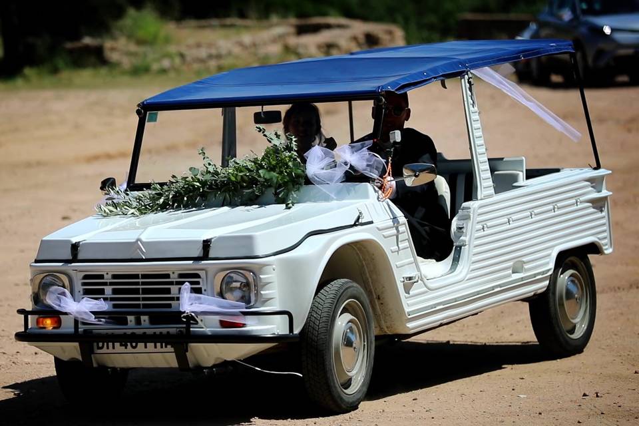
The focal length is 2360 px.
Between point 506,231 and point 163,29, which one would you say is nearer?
point 506,231

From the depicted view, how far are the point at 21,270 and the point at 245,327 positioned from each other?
10.6 metres

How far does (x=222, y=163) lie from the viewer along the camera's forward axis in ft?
47.3

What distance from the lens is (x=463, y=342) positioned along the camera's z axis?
1770 centimetres

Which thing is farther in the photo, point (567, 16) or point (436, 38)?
point (436, 38)

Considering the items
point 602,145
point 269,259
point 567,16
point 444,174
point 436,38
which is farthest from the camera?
point 436,38

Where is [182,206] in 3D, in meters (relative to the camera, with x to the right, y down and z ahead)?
(-0.76, -0.04, 13.17)

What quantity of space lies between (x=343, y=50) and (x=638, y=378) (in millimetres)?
33495

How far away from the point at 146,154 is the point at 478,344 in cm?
303

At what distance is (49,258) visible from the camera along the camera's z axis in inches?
467

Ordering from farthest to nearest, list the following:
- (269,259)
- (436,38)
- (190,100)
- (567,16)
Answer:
(436,38) > (567,16) > (190,100) > (269,259)

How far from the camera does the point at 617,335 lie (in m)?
17.6

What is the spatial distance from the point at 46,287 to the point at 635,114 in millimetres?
24846

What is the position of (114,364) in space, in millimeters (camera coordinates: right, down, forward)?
(-1021, 756, 11773)

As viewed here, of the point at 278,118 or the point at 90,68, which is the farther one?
the point at 90,68

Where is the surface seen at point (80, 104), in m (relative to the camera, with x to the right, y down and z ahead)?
(-4.08, -1.86, 40.37)

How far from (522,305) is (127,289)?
363 inches

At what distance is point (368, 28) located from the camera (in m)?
50.3

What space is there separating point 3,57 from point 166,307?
39373mm

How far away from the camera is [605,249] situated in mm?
16641

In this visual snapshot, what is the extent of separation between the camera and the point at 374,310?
513 inches

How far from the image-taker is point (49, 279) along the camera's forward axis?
38.9 ft

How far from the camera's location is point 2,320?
1803cm
